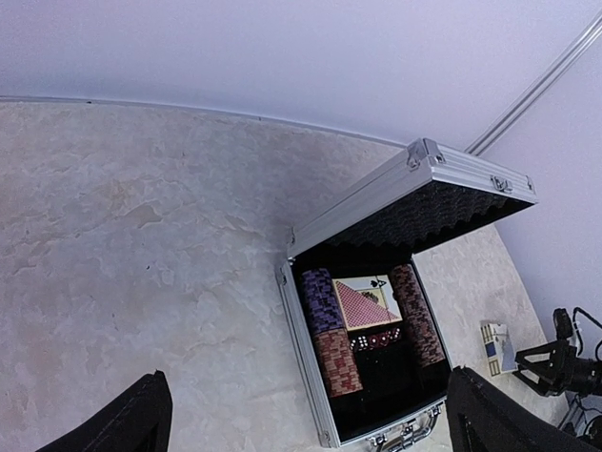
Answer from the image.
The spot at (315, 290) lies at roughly 35 centimeters from the camera.
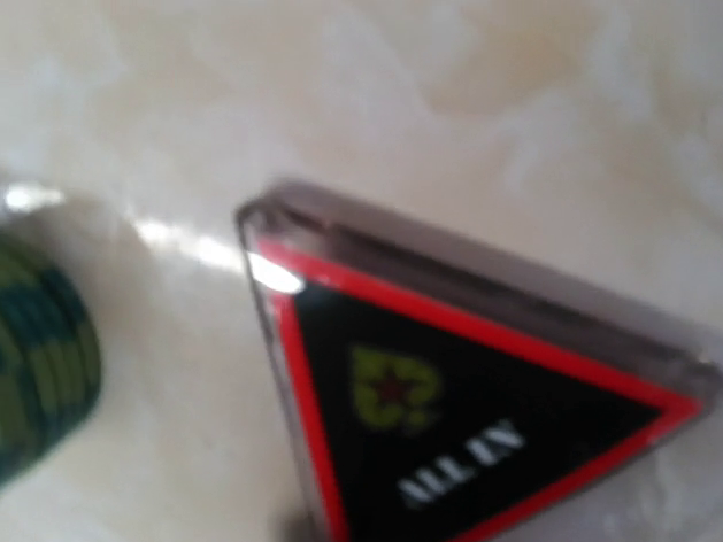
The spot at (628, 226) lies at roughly 7 centimeters from the camera.
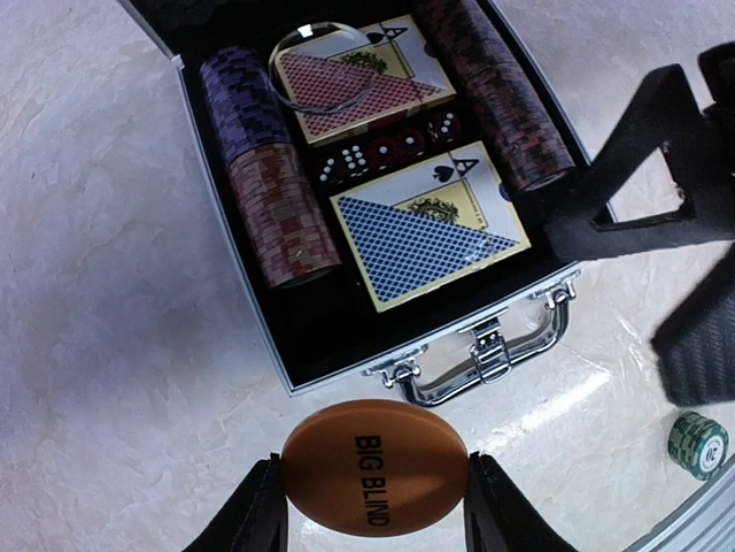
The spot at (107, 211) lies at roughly 23 centimeters from the camera.
